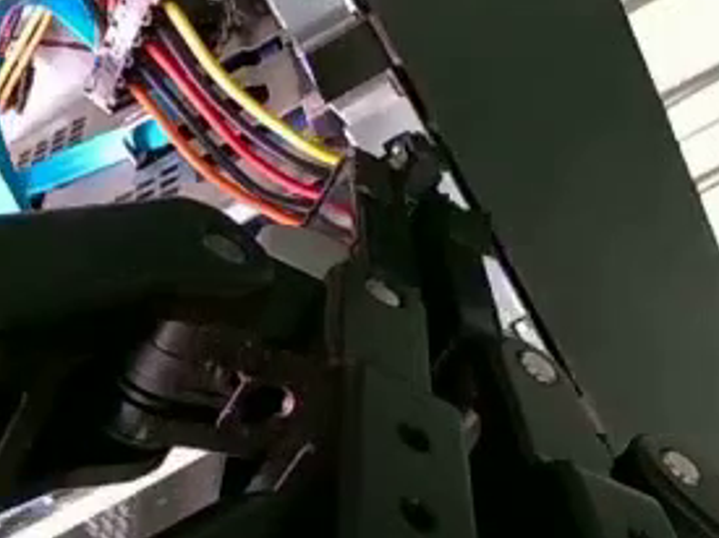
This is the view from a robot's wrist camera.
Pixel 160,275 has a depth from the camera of 10 centimeters.
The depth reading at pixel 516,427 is 11 centimeters.
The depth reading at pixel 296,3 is 17 centimeters.
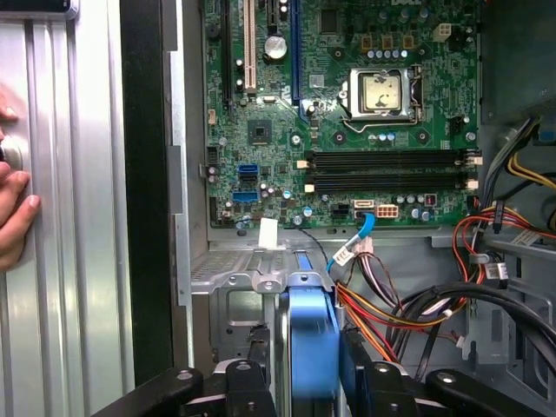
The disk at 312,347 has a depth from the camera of 15 centimeters.
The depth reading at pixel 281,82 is 32 centimeters.
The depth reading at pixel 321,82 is 32 centimeters.
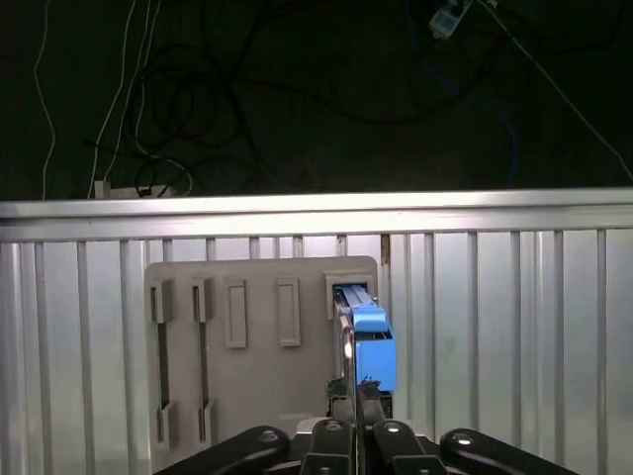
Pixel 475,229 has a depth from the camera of 35 centimeters.
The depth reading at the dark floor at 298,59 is 115 centimeters.
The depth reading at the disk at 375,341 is 20 centimeters.
